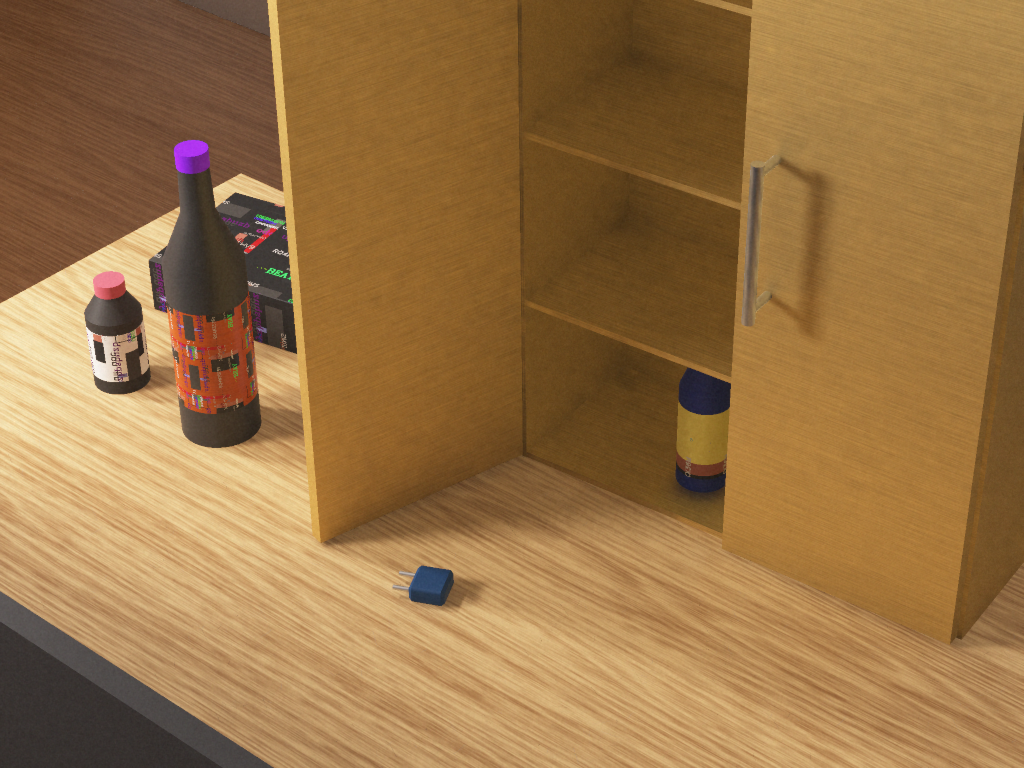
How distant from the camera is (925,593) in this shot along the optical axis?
1.803 metres

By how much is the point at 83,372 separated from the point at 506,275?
496 millimetres

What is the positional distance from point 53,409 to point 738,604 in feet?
2.310

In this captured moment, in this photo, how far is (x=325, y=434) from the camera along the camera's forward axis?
1874mm

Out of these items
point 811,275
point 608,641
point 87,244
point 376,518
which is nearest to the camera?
point 811,275

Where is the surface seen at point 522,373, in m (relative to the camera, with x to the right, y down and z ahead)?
(0.010, -0.010, 1.986)

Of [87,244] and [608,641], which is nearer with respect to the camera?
[608,641]

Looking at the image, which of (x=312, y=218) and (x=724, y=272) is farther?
(x=724, y=272)

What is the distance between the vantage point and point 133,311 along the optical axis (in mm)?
2094

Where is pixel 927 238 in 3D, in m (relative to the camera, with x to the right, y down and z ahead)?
(0.311, -0.109, 1.627)

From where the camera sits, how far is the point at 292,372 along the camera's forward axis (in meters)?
2.157

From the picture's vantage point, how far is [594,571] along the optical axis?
1.903 m

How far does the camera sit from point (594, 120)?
6.081 ft

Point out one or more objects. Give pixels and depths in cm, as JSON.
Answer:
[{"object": "charger", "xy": [428, 585], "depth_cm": 186.5}]

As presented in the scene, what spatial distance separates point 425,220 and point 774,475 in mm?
365

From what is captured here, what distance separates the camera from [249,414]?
6.738 ft

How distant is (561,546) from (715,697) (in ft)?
0.752

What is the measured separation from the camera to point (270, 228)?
2264 millimetres
